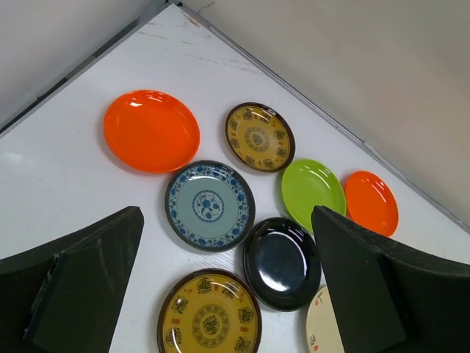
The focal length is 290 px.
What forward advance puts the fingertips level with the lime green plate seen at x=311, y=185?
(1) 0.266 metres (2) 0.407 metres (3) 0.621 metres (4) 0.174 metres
(1) 0.266 metres
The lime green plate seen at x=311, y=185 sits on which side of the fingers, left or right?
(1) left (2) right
(2) right
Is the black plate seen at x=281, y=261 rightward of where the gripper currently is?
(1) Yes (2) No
(1) Yes
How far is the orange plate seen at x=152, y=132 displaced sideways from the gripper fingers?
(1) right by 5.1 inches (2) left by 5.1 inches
(2) left by 5.1 inches
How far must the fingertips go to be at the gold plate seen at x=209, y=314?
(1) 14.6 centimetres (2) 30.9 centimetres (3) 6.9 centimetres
(2) 30.9 centimetres
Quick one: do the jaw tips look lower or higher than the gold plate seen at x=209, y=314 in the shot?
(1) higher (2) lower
(1) higher
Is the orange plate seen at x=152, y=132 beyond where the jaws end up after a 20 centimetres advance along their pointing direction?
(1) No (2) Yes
(2) Yes
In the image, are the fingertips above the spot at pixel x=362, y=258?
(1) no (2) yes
(2) yes
